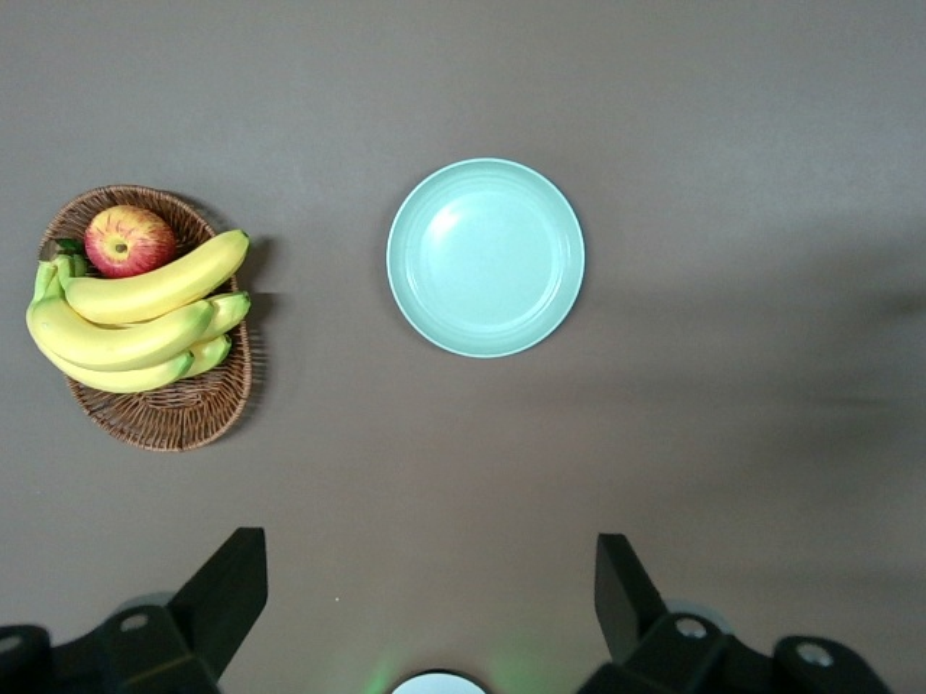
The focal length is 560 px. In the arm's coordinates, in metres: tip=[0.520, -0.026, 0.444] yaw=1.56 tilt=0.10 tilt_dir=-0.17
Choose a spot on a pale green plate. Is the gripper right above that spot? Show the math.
Pale green plate: at (486, 256)
Where the gripper would land: (464, 337)
Gap right in the image: about 0.024 m
Gap up in the image: about 0.083 m
Image right, in the arm's axes = (cos(yaw), sin(yaw)) = (cos(1.56), sin(1.56)) = (0.011, 1.000)
Image up, in the arm's axes = (-sin(yaw), cos(yaw)) = (-1.000, 0.011)
Move = gap right * image right + gap up * image up = 0.024 * (0.011, 1.000) + 0.083 * (-1.000, 0.011) = (-0.083, 0.025) m
Target = tip + move = (0.520, -0.026) + (-0.083, 0.025) = (0.437, -0.001) m
Distance to move = sqrt((-0.083)^2 + 0.025^2) = 0.087 m
Lined up (within 0.02 m)? 0.087 >= 0.02, so no
